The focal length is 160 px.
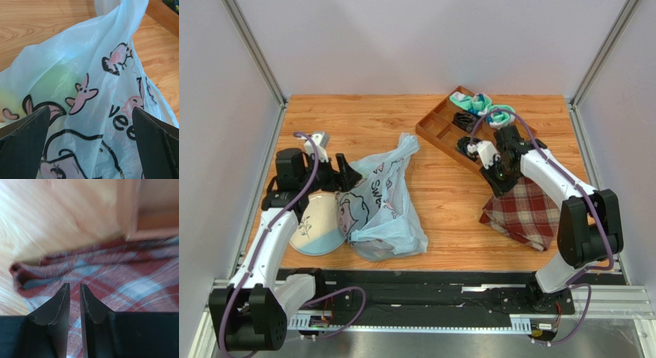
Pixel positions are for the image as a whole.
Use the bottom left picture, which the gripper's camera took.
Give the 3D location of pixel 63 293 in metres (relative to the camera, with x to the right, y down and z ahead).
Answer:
(-0.018, 0.017, 0.113)

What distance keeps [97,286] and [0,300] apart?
0.159 m

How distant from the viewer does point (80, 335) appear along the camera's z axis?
253 millimetres

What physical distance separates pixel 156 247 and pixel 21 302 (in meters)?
0.207

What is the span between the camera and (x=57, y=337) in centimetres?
6.7

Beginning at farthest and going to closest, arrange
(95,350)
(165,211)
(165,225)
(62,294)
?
(165,211) > (165,225) > (62,294) > (95,350)

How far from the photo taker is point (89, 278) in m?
0.183

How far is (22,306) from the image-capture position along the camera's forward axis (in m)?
0.252

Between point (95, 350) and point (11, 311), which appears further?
point (11, 311)

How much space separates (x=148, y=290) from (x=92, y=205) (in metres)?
0.126

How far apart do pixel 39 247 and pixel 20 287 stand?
6.0cm

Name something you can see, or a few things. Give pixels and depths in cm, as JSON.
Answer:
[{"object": "plaid cloth", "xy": [149, 276], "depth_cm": 18.6}]

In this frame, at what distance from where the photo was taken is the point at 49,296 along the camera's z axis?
0.171 m

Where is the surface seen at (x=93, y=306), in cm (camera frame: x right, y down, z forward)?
(0.2, 2.1, 8.9)

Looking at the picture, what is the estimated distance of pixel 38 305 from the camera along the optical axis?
184 millimetres

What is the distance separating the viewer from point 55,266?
165 mm

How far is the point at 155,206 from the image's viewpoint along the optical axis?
7.22 inches

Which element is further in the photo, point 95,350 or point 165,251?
point 165,251
